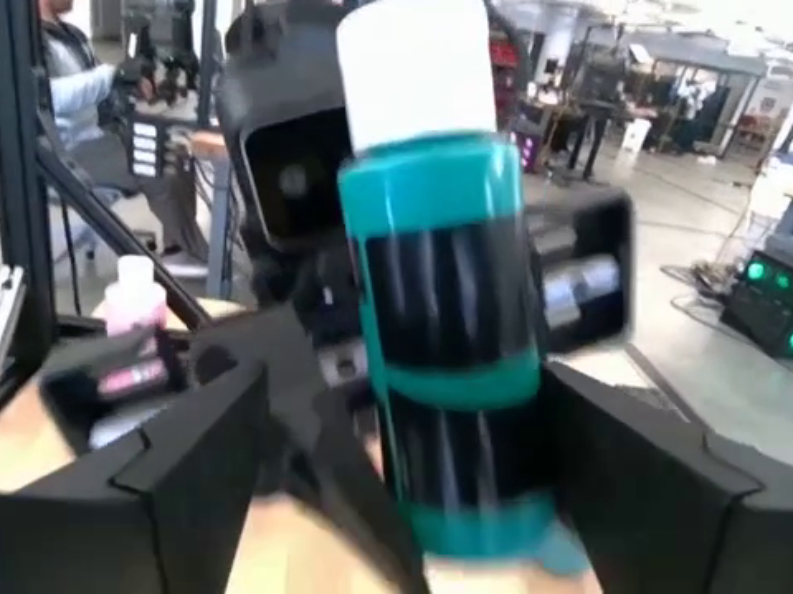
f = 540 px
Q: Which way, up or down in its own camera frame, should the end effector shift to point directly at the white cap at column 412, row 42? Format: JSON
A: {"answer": "up"}
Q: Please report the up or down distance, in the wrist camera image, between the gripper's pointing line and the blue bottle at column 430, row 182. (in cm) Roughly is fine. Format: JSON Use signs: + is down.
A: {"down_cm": -4}
